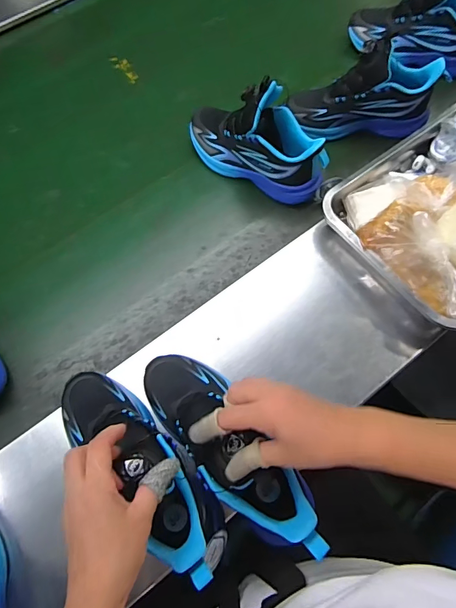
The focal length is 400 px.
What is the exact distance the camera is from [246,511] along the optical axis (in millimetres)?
385

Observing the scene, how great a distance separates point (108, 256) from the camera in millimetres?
642

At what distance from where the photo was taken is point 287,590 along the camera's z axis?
0.408 meters

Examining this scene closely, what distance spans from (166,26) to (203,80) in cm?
17.6

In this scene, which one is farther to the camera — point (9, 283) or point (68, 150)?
point (68, 150)

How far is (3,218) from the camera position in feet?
2.163

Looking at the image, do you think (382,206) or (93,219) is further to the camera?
(93,219)

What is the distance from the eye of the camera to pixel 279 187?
24.99 inches

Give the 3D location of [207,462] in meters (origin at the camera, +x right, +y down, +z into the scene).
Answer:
(-0.021, 0.159, 0.407)

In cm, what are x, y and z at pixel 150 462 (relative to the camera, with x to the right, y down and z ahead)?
(-7.5, 15.2, 38.7)

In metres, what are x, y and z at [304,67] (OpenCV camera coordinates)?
(0.150, -0.463, 0.780)

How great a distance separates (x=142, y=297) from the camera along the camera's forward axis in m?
0.606

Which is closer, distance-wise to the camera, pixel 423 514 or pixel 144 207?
pixel 144 207

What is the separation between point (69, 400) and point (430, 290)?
1.529 ft

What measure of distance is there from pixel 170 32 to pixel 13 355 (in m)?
0.723

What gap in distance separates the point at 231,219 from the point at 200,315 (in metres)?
0.183

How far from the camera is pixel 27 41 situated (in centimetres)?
83.9

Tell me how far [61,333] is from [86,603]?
37.4cm

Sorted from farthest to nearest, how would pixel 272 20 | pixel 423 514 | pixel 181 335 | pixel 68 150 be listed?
pixel 423 514
pixel 272 20
pixel 68 150
pixel 181 335

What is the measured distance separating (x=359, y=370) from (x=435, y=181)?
0.924 ft

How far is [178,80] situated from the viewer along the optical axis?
78.0 centimetres

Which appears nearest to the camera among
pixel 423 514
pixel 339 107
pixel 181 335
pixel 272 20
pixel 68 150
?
pixel 181 335

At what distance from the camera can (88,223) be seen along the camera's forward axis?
671mm
